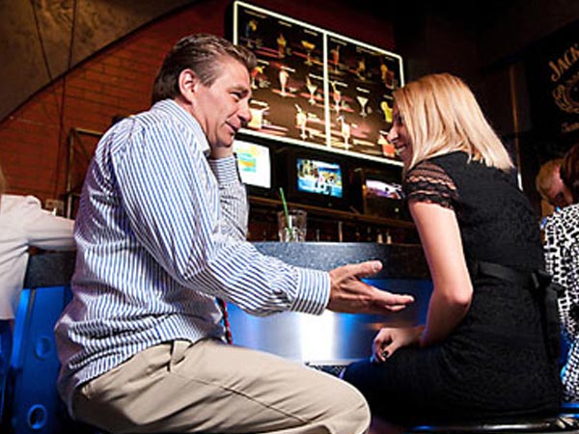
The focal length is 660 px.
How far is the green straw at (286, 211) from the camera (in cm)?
223.5
